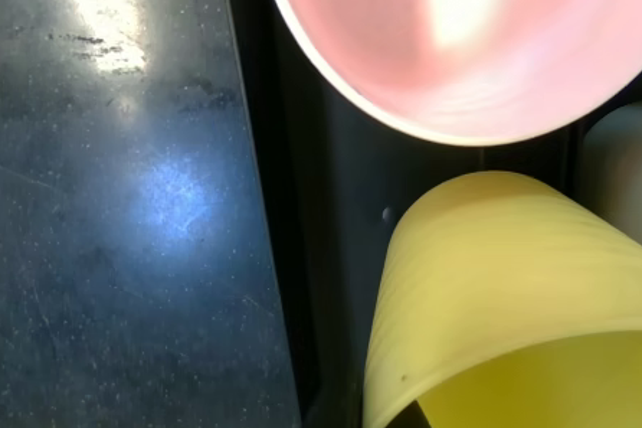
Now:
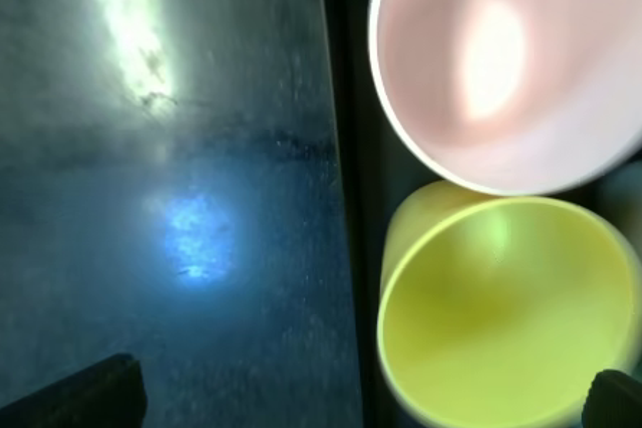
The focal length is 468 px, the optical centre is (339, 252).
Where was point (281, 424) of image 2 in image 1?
[217, 415]
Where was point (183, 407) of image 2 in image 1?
[103, 399]
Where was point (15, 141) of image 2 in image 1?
out of view
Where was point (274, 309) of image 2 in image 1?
[197, 288]
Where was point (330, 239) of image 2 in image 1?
[258, 206]
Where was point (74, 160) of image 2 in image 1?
out of view
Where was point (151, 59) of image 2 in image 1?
out of view
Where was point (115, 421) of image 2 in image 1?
on the gripper
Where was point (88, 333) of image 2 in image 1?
out of view
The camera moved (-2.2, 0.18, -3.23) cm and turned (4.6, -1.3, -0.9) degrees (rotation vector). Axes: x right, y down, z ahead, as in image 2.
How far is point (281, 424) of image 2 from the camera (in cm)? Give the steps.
Match in image 1: (217, 415)
Lens distortion: small
Without the rotation = (217, 415) rotated by (-4.6, 1.3, 0.9) degrees = (222, 455)
Parallax in x = 222 - 281 = -59 px
Pixels from centre = 222 - 339 = -117 px
Depth = (focal length * move right - pixels from centre * move ahead) / parallax = (468 * (-2.2) - (-117) * (-3.23)) / (-59) = (-1029.6 - 377.91) / (-59) = -1407.51 / (-59) = 23.9 cm
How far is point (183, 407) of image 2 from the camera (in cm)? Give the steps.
Match in image 1: (103, 399)
Lens distortion: small
Without the rotation = (103, 399) rotated by (-4.6, 1.3, 0.9) degrees = (107, 436)
Parallax in x = 107 - 183 = -76 px
Pixels from centre = 107 - 339 = -232 px
Depth = (focal length * move right - pixels from centre * move ahead) / parallax = (468 * (-2.2) - (-232) * (-3.23)) / (-76) = (-1029.6 - 749.36) / (-76) = -1778.96 / (-76) = 23.4 cm
